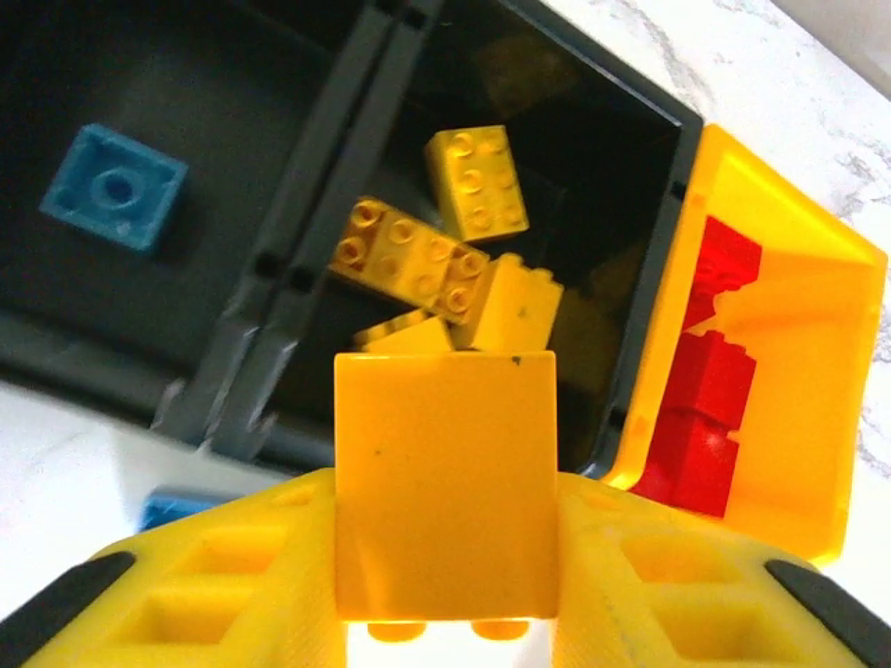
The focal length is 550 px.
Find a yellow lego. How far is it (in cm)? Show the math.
Pixel: (471, 163)
Opposite edges: (462, 129), (489, 239)
Size in the image = √((489 − 462)² + (239 − 129)²) = 113 px
True size ≈ 4.7 cm
Distance from the camera = focal length × true size / size in the image = 550 × 4.7 / 113 = 22.9 cm
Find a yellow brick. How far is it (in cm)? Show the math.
Pixel: (447, 437)
Opposite edges: (443, 355), (448, 618)
Size in the image = √((448 − 443)² + (618 − 355)²) = 263 px
True size ≈ 3.8 cm
Distance from the camera = focal length × true size / size in the image = 550 × 3.8 / 263 = 7.9 cm
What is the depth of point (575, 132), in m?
0.228
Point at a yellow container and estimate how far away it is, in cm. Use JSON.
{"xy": [805, 319], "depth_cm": 26.1}
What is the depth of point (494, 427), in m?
0.080
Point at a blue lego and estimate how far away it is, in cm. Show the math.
Pixel: (116, 187)
Opposite edges: (94, 232), (135, 142)
Size in the image = √((135 − 94)² + (232 − 142)²) = 99 px
True size ≈ 3.3 cm
Distance from the camera = focal length × true size / size in the image = 550 × 3.3 / 99 = 18.3 cm
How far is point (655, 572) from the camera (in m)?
0.072
